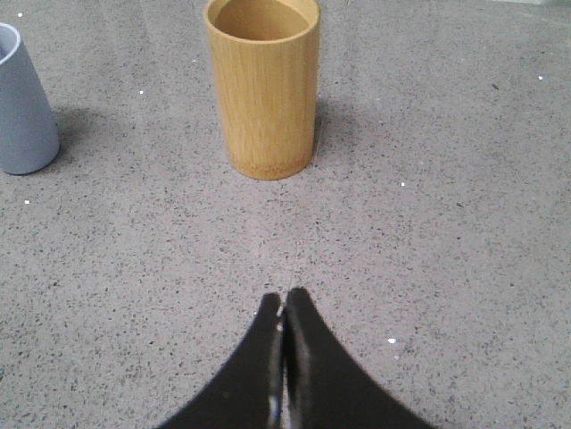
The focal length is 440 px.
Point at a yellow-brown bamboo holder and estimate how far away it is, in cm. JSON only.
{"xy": [244, 58], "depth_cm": 28.6}
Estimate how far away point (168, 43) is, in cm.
51.3
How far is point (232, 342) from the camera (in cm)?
28.6
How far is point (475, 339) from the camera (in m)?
0.287
